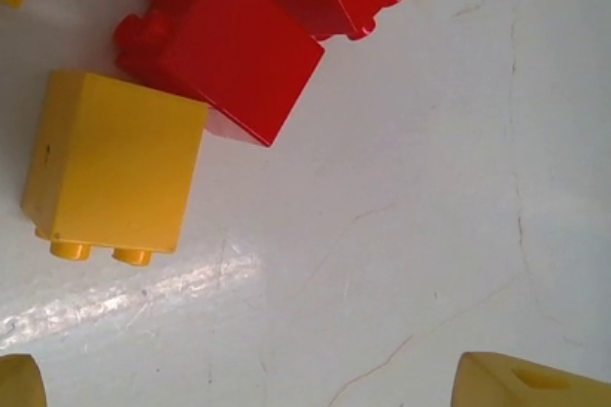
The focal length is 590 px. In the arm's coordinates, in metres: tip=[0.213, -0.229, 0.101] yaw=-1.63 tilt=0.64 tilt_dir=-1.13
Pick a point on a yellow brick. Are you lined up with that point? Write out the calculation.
Yellow brick: at (115, 164)
Going straight down, the gripper lands at: (80, 251)
Error right in the image: about -0.001 m
Error up in the image: about 0.029 m
Image right, in the arm's axes = (cos(yaw), sin(yaw)) = (cos(-1.63), sin(-1.63)) = (-0.059, -0.998)
Image up, in the arm's axes = (-sin(yaw), cos(yaw)) = (0.998, -0.059)
Move = error right * image right + error up * image up = -0.001 * (-0.059, -0.998) + 0.029 * (0.998, -0.059) = (0.029, -0.001) m
Target = tip + move = (0.213, -0.229) + (0.029, -0.001) = (0.242, -0.230) m
Distance to move = sqrt(0.029^2 + (-0.001)^2) = 0.029 m
Lined up (within 0.02 m)? 0.029 >= 0.02, so no
